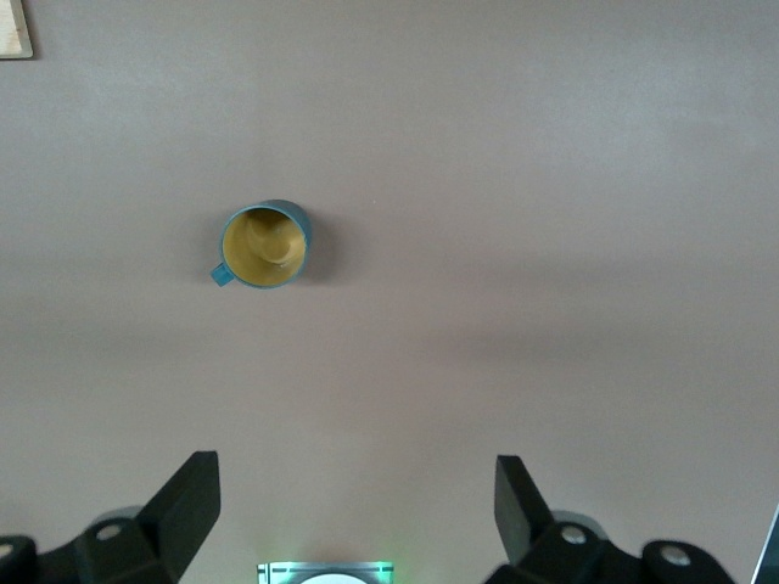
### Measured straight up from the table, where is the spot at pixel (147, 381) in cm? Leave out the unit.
0.0

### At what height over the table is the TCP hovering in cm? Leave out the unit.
40.4

